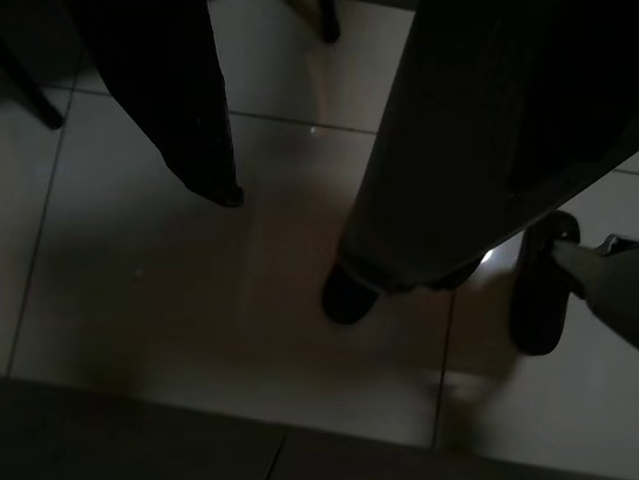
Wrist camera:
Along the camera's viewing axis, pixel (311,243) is 60.4 cm out.
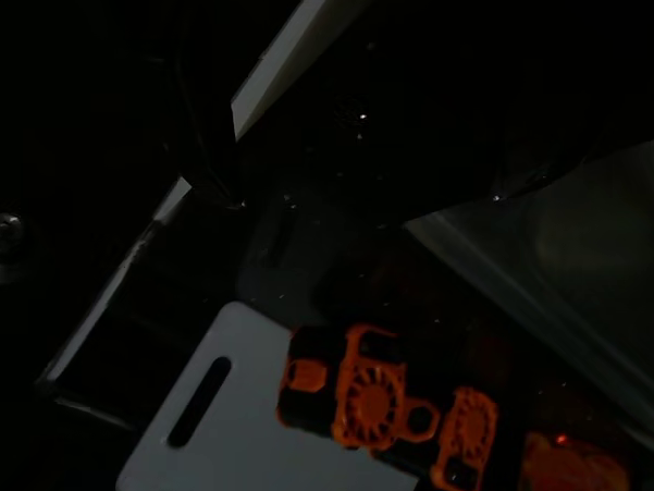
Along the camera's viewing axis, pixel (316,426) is 32.3 cm out.
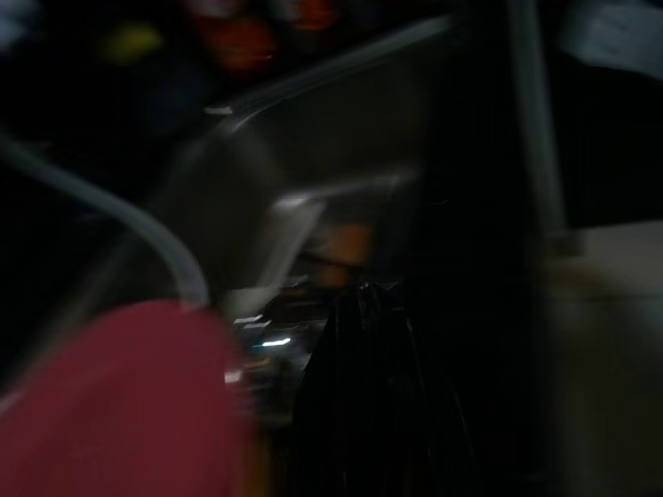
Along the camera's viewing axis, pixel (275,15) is 61.8 cm out.
